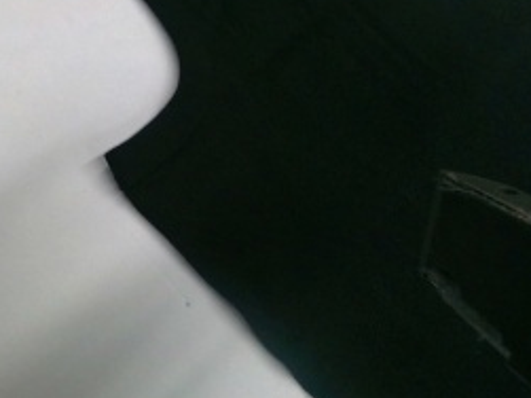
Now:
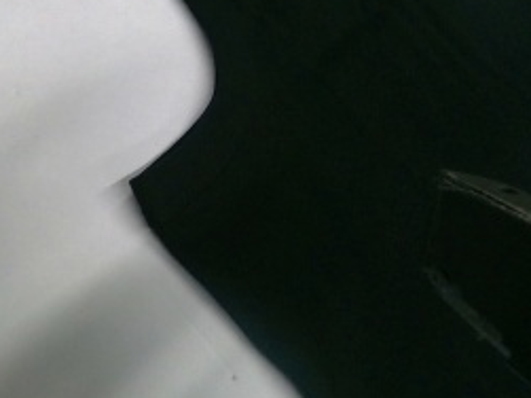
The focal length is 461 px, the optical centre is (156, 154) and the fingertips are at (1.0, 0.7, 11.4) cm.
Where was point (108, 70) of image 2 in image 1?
[90, 72]
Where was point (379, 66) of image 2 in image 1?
[322, 63]
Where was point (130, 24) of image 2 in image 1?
[109, 35]
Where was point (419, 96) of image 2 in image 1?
[356, 86]
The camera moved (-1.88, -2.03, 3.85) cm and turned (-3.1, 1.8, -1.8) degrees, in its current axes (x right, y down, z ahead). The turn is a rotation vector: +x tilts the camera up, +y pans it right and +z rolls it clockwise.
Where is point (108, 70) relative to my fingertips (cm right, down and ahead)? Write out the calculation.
Same point in image 1: (90, 72)
Lens distortion: small
With the camera's turn undone = (90, 72) rotated by (3.1, -1.8, 1.8) degrees = (77, 43)
Disparity in x = 77 − 108 = -31 px
Pixels from centre = 77 − 156 = -79 px
Depth = (focal length × move right − pixels from centre × move ahead) ÷ disparity = (461 × (-1.88) − (-79) × 3.85) ÷ (-31) = (-866.68 − (-304.15)) ÷ (-31) = -562.53 ÷ (-31) = 18.1 cm
Right of the camera = (x − centre x) × depth ÷ focal length = (108 − 156) × 18.1 ÷ 461 = -1.9 cm
Down from the camera = (y − centre y) × depth ÷ focal length = (70 − 154) × 18.1 ÷ 461 = -3.3 cm
Offset = (right, down, depth) − fingertips = (-1.9, -3.3, 18.1) − (1.0, 0.7, 11.4) = (-2.9, -4.0, 6.7) cm
Would the fingertips close on that exact spot? no
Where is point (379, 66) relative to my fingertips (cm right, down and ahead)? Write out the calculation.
Same point in image 1: (322, 63)
Lens distortion: small
With the camera's turn undone = (322, 63) rotated by (3.1, -1.8, 1.8) degrees = (311, 43)
Disparity in x = 311 − 379 = -68 px
Pixels from centre = 311 − 156 = 155 px
Depth = (focal length × move right − pixels from centre × move ahead) ÷ disparity = (461 × (-1.88) − 155 × 3.85) ÷ (-68) = (-866.68 − 596.75) ÷ (-68) = -1463.43 ÷ (-68) = 21.5 cm
Right of the camera = (x − centre x) × depth ÷ focal length = (379 − 156) × 21.5 ÷ 461 = 10.4 cm
Down from the camera = (y − centre y) × depth ÷ focal length = (66 − 154) × 21.5 ÷ 461 = -4.1 cm
Offset = (right, down, depth) − fingertips = (10.4, -4.1, 21.5) − (1.0, 0.7, 11.4) = (9.4, -4.8, 10.1) cm
Would the fingertips close on that exact spot? no
